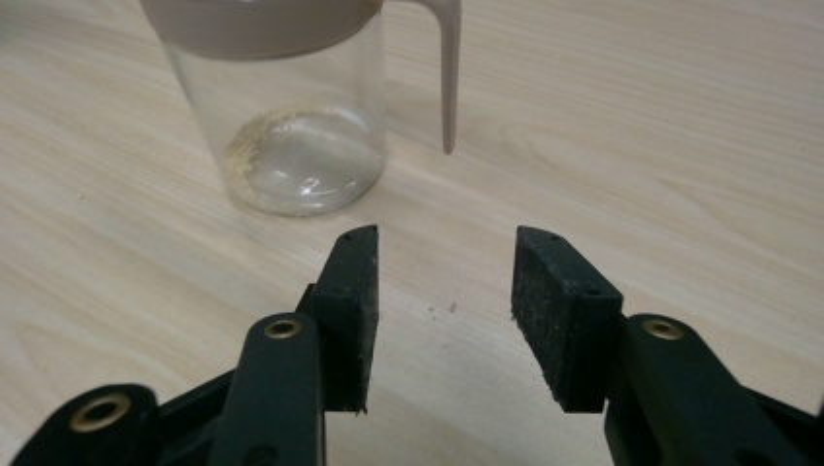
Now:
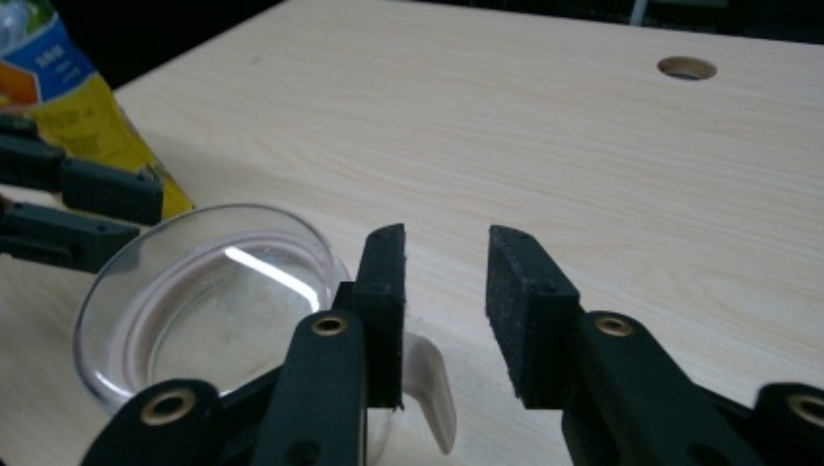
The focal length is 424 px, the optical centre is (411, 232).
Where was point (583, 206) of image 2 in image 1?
[432, 69]
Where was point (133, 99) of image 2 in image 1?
out of view
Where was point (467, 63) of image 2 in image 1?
out of view
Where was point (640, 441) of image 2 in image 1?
on the gripper
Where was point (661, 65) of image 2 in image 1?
out of view
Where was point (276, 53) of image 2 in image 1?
out of view
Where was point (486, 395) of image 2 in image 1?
[269, 235]
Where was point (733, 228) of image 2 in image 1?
[578, 94]
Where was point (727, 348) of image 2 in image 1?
[539, 197]
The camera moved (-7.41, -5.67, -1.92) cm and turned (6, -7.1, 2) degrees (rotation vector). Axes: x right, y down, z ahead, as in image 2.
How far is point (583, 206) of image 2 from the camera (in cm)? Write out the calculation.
Match in image 1: (432, 69)
Lens distortion: small
With the camera's turn undone = (432, 69) rotated by (-6, 7.1, -2) degrees = (479, 115)
Parallax in x = 479 - 583 = -104 px
Pixels from centre = 479 - 411 = 68 px
Depth = (focal length × move right - pixels from centre × move ahead) / parallax = (424 × (-7.41) - 68 × (-1.92)) / (-104) = (-3141.84 - (-130.56)) / (-104) = -3011.28 / (-104) = 29.0 cm
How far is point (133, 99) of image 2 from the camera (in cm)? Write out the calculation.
Match in image 1: out of view, so can't triangulate
Estimated depth ≈ 46.1 cm
